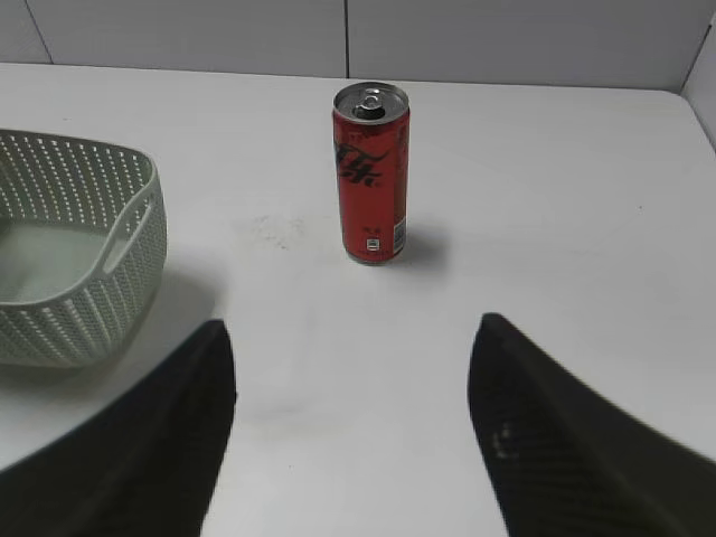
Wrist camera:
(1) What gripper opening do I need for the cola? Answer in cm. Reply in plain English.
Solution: Best guess: 5.2 centimetres.
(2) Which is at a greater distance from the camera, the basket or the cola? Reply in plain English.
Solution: I'd go with the cola.
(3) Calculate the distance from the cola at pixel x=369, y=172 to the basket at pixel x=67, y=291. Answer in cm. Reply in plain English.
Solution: 20.1 centimetres
